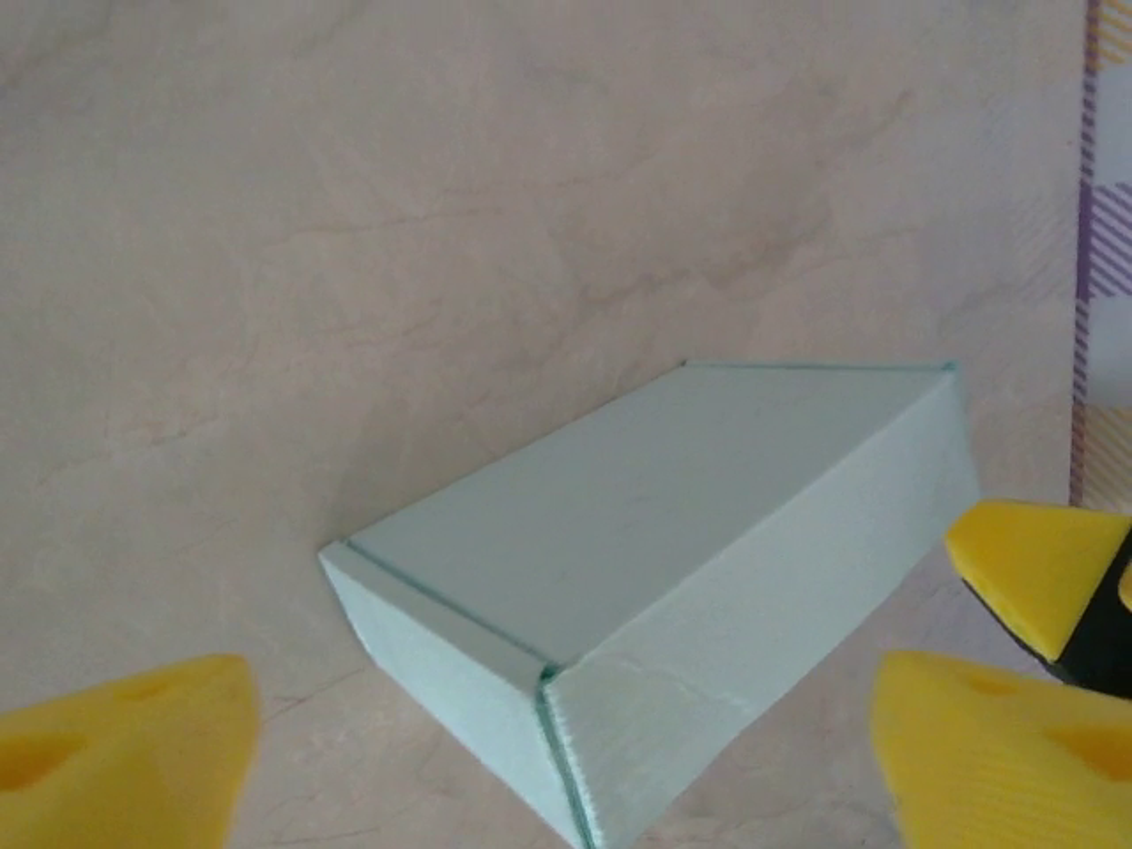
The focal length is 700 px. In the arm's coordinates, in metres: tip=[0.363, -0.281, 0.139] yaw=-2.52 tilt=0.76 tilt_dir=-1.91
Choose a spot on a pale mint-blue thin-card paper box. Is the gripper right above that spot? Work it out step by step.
Pale mint-blue thin-card paper box: pixel (595, 605)
Going straight down, the gripper lands at: (289, 542)
Gap right in the picture: about 0.026 m
Gap up in the picture: about 0.001 m
Picture right, in the arm's axes = (cos(yaw), sin(yaw)) = (cos(-2.52), sin(-2.52)) = (-0.813, -0.582)
Picture up, in the arm's axes = (-sin(yaw), cos(yaw)) = (0.582, -0.813)
Move = gap right * picture right + gap up * picture up = 0.026 * (-0.813, -0.582) + 0.001 * (0.582, -0.813) = (-0.021, -0.016) m
New position = tip + move = (0.363, -0.281) + (-0.021, -0.016) = (0.342, -0.297) m
Length of the move = sqrt((-0.021)^2 + (-0.016)^2) = 0.026 m
Lined up (within 0.02 m)? 0.026 >= 0.02, so no
